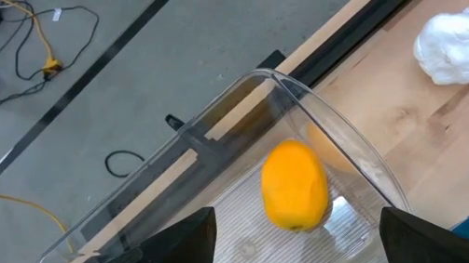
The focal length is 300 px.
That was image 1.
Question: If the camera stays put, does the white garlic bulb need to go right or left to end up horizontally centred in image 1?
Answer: left

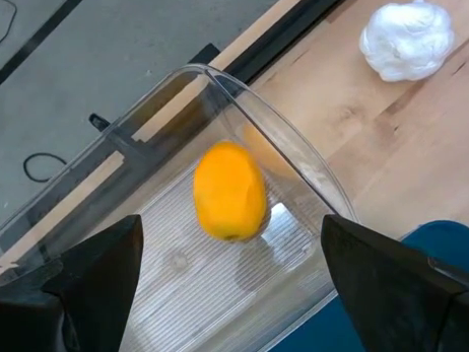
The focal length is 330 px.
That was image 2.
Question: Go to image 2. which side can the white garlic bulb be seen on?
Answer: right

